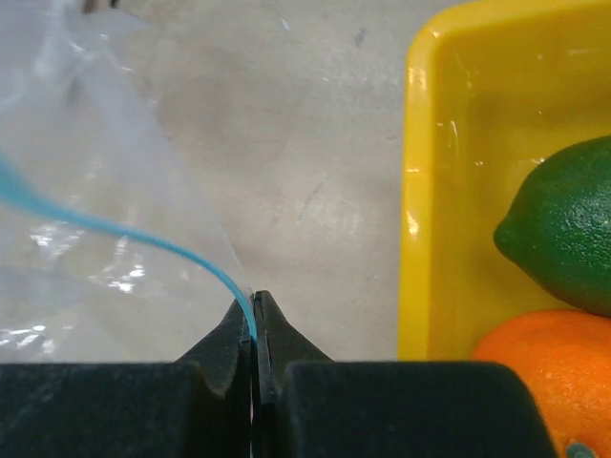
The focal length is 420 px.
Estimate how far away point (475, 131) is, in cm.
19.2
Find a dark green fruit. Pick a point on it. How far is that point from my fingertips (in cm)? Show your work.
Where the fingertips would meet: pixel (254, 308), depth ~ 14.8 cm
Dark green fruit: pixel (577, 231), depth ~ 13.2 cm
Forward = object depth - fingertip depth = 13.2 - 14.8 = -1.6 cm
Right of the fingertips ~ 10.4 cm
Down from the fingertips ~ -2.7 cm
Straight-line distance = sqrt(forward**2 + right**2 + down**2) = sqrt((-1.6)**2 + 10.4**2 + (-2.7)**2) = 10.9 cm
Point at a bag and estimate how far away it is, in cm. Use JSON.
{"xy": [39, 250], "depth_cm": 37.5}
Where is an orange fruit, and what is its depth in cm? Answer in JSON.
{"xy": [581, 360], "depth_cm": 12.8}
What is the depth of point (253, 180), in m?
0.274
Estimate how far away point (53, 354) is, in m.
0.356
